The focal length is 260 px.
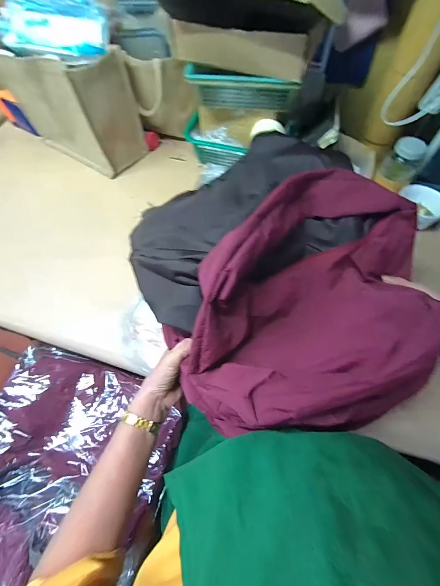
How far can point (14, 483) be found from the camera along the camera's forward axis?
492 millimetres

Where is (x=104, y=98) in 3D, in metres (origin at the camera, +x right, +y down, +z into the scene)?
(-0.269, -0.458, 0.623)

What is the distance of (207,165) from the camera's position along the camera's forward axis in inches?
28.98

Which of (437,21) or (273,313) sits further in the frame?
(437,21)

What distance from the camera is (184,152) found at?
77.3cm

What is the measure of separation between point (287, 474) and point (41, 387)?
544 mm

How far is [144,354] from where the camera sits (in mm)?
479

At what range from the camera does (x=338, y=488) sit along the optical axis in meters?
0.208

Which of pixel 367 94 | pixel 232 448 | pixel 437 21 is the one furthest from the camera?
pixel 367 94

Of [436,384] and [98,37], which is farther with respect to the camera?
[98,37]

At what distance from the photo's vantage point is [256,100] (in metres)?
0.584

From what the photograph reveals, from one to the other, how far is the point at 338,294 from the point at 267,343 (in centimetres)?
13.2

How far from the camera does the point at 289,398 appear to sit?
0.271 meters

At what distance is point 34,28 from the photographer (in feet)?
1.961

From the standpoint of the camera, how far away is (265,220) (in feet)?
1.033

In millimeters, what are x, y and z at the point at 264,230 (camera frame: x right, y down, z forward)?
(55, -76, 312)

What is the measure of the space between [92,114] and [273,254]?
580 mm

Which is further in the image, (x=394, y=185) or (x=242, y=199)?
(x=394, y=185)

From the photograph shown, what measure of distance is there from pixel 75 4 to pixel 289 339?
823 mm

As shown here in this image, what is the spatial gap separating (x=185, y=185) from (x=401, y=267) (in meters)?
0.571

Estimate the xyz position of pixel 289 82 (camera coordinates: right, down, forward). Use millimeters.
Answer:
(143, -428, 529)

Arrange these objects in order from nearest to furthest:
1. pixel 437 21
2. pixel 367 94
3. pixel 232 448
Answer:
pixel 232 448, pixel 437 21, pixel 367 94
